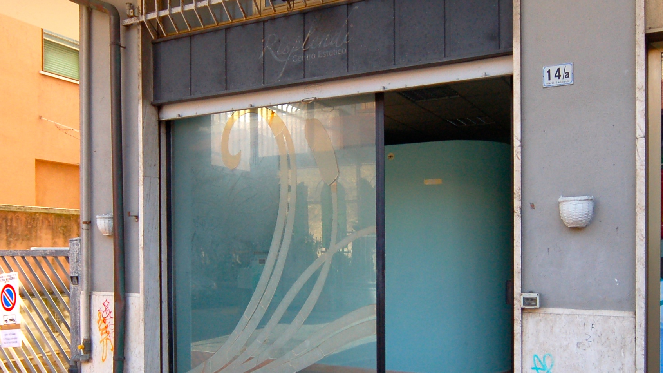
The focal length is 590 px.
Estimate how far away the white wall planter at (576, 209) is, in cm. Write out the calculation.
Opposite edges: (559, 211), (593, 211)
Real size ≈ 20.1 cm
Size in the image = 593 − 559 = 34 px
Depth = focal length × real size ÷ size in the image = 590 × 20.1 ÷ 34 = 348.8 cm
